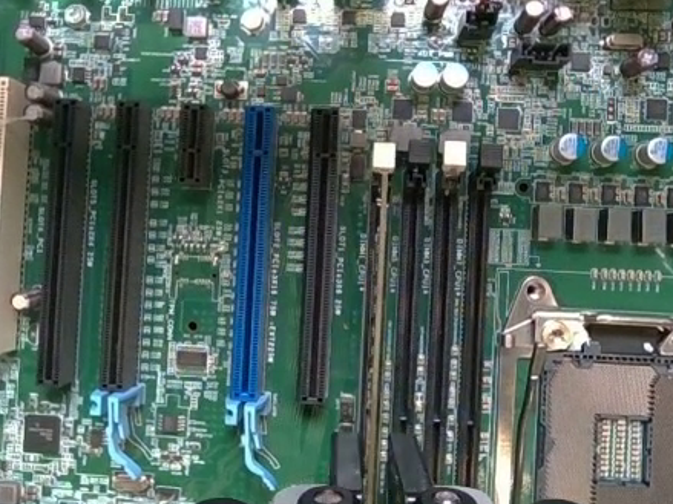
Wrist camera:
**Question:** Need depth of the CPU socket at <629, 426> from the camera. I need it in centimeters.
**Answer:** 18.8

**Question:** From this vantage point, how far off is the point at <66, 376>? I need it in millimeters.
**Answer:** 189

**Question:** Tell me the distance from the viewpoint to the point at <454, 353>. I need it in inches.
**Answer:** 7.5

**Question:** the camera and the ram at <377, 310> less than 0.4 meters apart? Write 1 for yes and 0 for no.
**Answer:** 1

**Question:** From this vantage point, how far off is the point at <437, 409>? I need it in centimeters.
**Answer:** 19.0

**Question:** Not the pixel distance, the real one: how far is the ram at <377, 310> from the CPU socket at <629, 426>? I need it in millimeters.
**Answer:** 86

